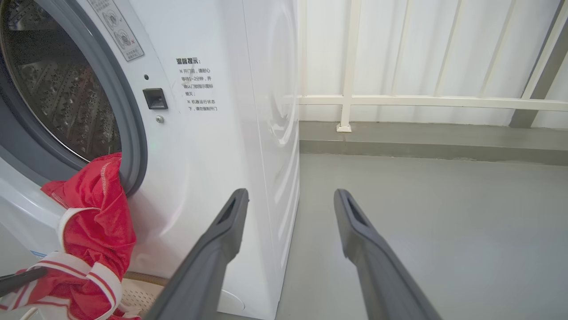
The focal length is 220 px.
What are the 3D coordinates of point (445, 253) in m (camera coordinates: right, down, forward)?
(0.462, 0.217, 0.602)

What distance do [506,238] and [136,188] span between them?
96.3 centimetres

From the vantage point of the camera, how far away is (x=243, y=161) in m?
0.243

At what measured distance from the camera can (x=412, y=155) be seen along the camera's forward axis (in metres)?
1.035

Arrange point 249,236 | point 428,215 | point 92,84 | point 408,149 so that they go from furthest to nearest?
point 408,149
point 428,215
point 92,84
point 249,236

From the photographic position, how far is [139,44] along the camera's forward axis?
0.688 feet

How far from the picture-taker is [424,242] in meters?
0.640

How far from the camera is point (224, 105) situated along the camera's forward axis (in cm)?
20.9

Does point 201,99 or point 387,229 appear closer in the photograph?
point 201,99

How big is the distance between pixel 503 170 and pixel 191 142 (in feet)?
4.171

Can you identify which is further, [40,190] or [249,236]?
[40,190]

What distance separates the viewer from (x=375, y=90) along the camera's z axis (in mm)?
1111

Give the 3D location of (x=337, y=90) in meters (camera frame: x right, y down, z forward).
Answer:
(0.277, -0.444, 1.109)

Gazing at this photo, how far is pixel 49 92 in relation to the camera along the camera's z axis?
0.480 metres

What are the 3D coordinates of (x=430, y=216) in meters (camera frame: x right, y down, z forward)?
(0.498, 0.134, 0.724)

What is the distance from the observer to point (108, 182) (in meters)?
0.309

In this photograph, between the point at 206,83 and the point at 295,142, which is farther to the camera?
the point at 295,142

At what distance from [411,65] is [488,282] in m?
0.945

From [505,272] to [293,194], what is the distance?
0.594 meters

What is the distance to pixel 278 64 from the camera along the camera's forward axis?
0.368 metres

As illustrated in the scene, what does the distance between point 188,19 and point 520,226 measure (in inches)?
39.82

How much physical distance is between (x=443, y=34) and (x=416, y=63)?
145 mm

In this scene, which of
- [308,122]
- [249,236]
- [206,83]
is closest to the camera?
[206,83]
